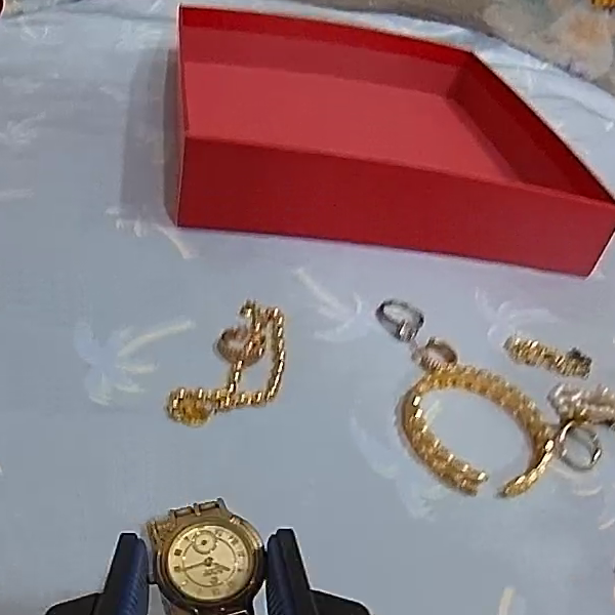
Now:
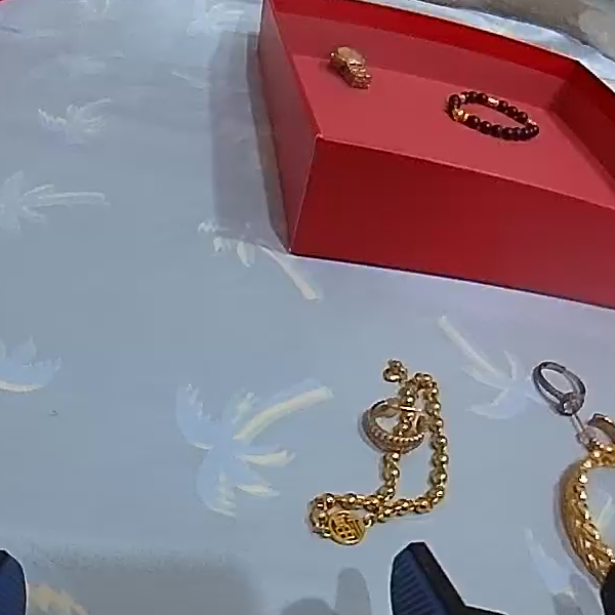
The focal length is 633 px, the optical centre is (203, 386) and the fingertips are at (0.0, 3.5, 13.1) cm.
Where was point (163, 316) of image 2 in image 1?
[70, 275]
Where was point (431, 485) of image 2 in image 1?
[268, 386]
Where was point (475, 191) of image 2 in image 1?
[336, 170]
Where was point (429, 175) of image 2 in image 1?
[293, 159]
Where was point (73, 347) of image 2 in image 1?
[2, 299]
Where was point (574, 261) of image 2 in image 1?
[435, 222]
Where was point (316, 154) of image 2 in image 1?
[186, 147]
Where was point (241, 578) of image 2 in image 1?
[113, 443]
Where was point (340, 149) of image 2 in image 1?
[206, 142]
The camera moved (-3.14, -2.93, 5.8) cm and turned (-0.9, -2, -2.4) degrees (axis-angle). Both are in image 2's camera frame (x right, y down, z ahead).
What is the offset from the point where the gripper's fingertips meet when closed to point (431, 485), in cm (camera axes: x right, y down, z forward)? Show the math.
In image 1: (268, 386)
Lens distortion: too large to triangulate
Estimated depth: about 16.4 cm
Right of the camera: about 6.3 cm
Down from the camera: about 2.7 cm
Offset = (right, down, depth) - fingertips = (6.3, 2.7, 16.4) - (0.0, 3.5, 13.1) = (6.3, -0.8, 3.3) cm
If I closed now, would that point be between the fingertips? no
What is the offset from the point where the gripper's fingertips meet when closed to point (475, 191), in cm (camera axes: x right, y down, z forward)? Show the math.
In image 1: (336, 170)
Lens distortion: too large to triangulate
Estimated depth: about 20.1 cm
Right of the camera: about 9.6 cm
Down from the camera: about -6.9 cm
Offset = (right, down, depth) - fingertips = (9.6, -6.9, 20.1) - (0.0, 3.5, 13.1) = (9.6, -10.4, 7.0) cm
If I closed now, would that point be between the fingertips? no
